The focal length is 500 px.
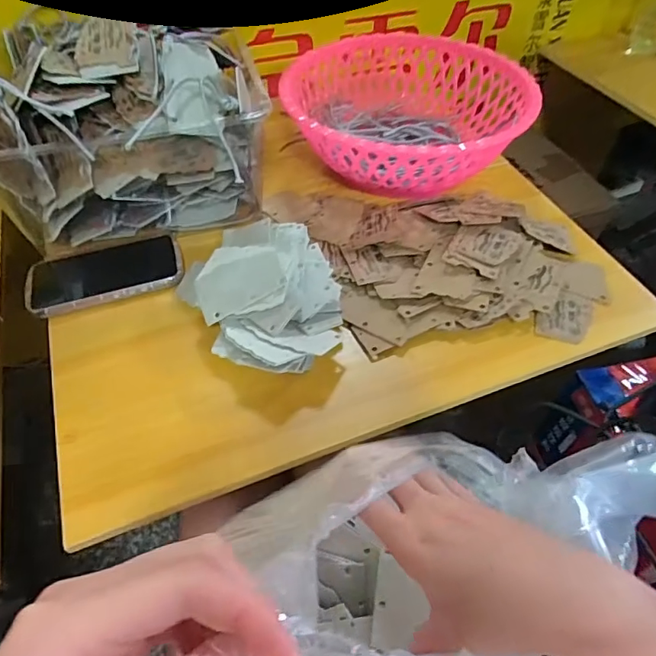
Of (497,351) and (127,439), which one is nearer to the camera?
(127,439)

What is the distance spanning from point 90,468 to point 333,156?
16.09 inches

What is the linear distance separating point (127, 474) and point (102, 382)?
0.312ft

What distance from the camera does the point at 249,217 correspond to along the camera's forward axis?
62.1 cm

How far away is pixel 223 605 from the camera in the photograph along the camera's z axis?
151 millimetres

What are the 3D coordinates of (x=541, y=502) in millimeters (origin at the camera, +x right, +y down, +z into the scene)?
(124, 101, 290)

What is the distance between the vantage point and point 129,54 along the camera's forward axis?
1.560 ft

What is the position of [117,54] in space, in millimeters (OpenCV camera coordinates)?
(-200, -259, 476)

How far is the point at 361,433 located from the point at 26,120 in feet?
1.449

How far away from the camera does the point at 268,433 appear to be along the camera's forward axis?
0.439 metres

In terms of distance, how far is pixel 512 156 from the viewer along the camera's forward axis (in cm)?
102.2

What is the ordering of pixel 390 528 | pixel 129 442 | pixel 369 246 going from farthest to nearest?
pixel 369 246, pixel 129 442, pixel 390 528

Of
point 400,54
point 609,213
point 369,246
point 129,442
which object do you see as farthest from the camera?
point 609,213

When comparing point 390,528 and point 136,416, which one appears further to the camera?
point 136,416

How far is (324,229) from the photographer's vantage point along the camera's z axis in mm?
593

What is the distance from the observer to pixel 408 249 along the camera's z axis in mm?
537

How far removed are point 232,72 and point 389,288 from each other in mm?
301

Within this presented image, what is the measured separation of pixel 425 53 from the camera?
0.727 metres

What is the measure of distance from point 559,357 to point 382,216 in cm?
24.9

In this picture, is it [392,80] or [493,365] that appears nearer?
[493,365]

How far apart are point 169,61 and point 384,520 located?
455 mm

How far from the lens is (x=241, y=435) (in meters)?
0.437

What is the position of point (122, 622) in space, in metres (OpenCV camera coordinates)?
(-0.059, 0.084, 0.143)
